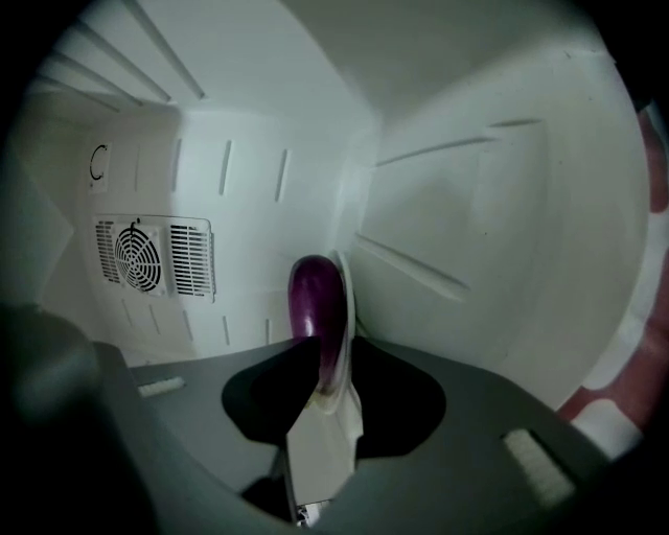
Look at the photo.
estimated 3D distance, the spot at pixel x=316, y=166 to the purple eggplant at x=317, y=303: 149 millimeters.
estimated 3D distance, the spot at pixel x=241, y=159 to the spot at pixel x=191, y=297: 188 millimeters.
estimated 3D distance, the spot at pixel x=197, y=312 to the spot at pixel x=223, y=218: 143 millimeters.
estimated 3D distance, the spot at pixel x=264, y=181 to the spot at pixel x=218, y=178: 52 millimeters.
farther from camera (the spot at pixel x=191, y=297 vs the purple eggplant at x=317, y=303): The spot at pixel x=191, y=297.
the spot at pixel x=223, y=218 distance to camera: 155 millimeters.
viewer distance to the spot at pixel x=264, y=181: 154 millimeters.
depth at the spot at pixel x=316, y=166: 163 millimeters.
